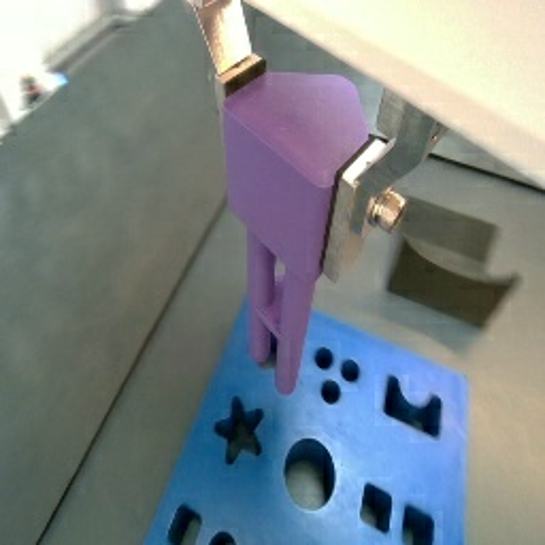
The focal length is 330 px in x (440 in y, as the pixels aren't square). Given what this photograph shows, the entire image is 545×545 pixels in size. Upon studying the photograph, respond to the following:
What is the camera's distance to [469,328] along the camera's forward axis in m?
0.394

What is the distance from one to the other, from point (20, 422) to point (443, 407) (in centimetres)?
37.4

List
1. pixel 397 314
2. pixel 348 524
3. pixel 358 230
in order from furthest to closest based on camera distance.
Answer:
pixel 397 314
pixel 348 524
pixel 358 230

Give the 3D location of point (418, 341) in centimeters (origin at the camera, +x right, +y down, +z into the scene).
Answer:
(17.7, 5.8, 38.7)

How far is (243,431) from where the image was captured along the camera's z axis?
0.333 m

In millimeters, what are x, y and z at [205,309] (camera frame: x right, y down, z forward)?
(-75, 32, 411)

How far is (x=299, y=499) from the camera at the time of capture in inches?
11.97

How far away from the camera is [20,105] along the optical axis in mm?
432

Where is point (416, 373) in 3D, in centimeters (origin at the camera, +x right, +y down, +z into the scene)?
(14.3, 7.1, 31.6)

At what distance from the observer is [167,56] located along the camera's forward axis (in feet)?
1.428

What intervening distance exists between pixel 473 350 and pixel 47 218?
46.7cm

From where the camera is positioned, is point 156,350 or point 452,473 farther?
point 156,350

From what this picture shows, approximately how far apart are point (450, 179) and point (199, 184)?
38.6 cm

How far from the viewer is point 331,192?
0.129 metres

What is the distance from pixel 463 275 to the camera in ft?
1.182

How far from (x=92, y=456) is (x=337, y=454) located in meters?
0.240

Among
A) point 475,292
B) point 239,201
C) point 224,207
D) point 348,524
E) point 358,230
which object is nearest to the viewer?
point 358,230

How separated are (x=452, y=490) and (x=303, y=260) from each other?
22.5 centimetres

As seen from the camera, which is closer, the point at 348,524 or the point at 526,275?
the point at 348,524

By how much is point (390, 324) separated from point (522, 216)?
0.261 m

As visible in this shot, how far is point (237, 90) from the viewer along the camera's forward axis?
0.143 metres

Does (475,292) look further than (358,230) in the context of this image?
Yes

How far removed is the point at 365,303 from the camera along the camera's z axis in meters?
0.413
